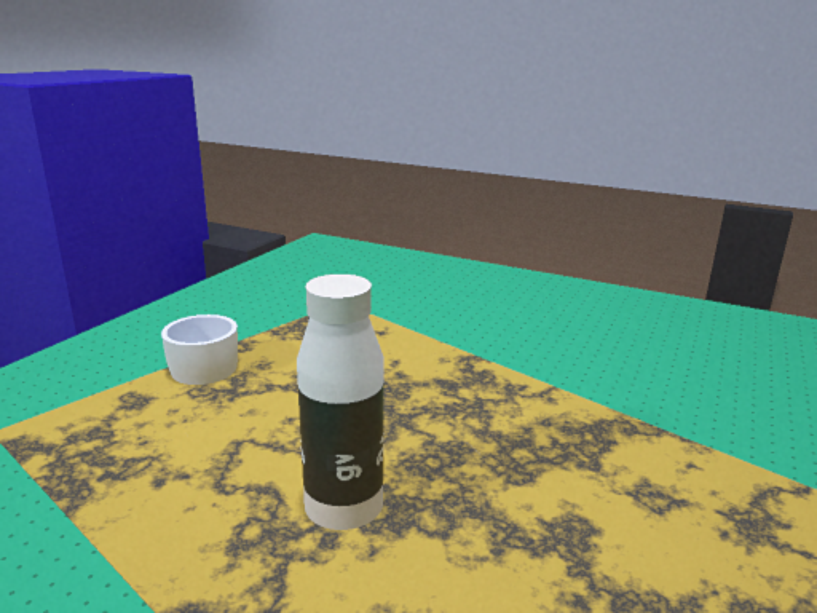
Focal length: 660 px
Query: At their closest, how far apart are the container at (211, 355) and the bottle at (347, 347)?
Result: Approximately 0.140 metres.
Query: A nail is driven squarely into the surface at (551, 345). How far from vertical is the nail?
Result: Approximately 0°.
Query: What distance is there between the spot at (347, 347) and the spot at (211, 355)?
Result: Approximately 0.193 metres.
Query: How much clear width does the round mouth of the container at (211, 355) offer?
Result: Approximately 0.046 metres.
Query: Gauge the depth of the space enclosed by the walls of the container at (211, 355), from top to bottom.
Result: Approximately 0.027 metres.
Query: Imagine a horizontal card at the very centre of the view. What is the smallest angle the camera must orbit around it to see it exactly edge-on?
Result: Approximately 23°.
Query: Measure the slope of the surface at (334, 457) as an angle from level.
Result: Approximately 90°.
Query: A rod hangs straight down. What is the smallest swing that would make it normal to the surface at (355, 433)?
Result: Approximately 90°.
